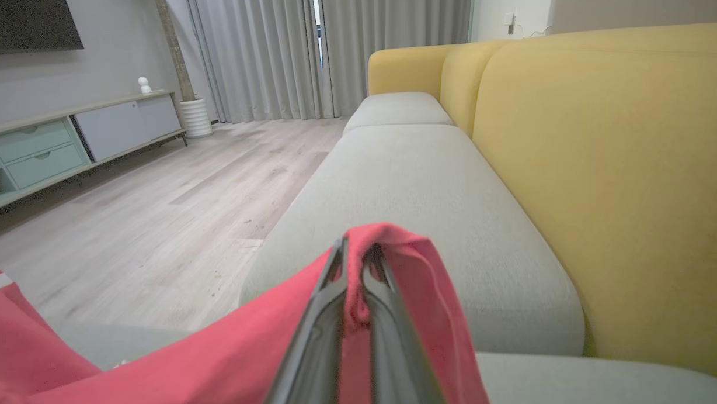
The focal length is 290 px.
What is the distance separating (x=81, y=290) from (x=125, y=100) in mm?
1687

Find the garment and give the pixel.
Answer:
[224, 351]

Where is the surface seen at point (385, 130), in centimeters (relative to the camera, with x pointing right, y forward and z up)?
(11.1, 120.1, 29.0)

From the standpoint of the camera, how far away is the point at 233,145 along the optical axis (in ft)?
8.55

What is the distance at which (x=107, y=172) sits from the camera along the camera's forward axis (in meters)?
2.17

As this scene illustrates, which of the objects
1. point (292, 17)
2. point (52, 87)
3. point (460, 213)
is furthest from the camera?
point (292, 17)

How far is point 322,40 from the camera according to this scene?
10.408 feet

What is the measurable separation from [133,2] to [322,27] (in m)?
1.70

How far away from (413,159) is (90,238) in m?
1.51

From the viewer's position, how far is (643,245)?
35.1 cm

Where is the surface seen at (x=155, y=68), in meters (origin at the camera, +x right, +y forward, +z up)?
(-1.915, 2.700, 1.255)

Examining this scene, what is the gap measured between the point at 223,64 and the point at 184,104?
0.90 m

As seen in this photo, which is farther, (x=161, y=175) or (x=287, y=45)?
(x=287, y=45)

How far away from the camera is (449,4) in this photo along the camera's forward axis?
2.88 metres

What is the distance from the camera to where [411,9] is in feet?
9.62

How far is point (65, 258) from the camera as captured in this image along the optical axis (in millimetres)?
1155

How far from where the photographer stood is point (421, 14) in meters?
2.94

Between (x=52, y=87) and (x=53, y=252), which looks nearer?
(x=53, y=252)
